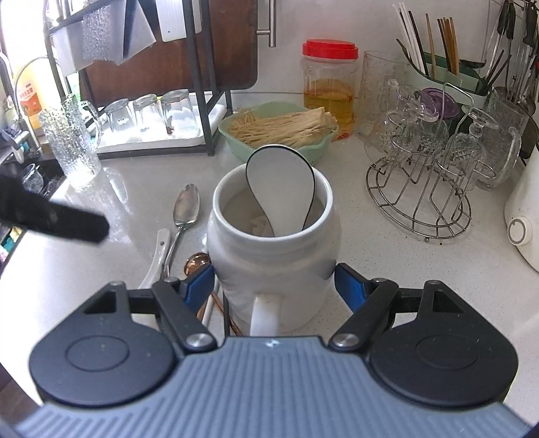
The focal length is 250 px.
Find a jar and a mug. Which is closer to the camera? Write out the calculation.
Jar: pixel (330, 61), depth ≈ 32.8 cm
Mug: pixel (276, 282), depth ≈ 11.5 cm
Compare the depths: 11.5 < 32.8
Answer: mug
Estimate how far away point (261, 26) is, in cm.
33.8
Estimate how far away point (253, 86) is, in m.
0.466
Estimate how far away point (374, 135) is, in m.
0.406
